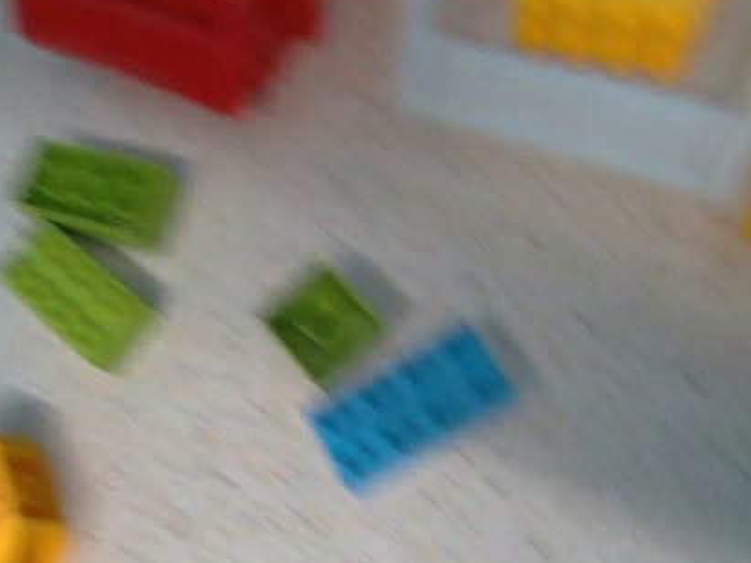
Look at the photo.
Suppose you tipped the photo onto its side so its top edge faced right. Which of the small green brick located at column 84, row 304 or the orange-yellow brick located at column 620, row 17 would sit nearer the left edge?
The small green brick.
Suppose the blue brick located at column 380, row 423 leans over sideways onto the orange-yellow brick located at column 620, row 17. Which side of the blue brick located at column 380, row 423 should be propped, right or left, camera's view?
Right.
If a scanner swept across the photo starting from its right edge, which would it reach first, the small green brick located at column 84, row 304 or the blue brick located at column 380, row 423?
The blue brick.
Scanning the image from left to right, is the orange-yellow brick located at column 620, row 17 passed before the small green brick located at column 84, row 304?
No.
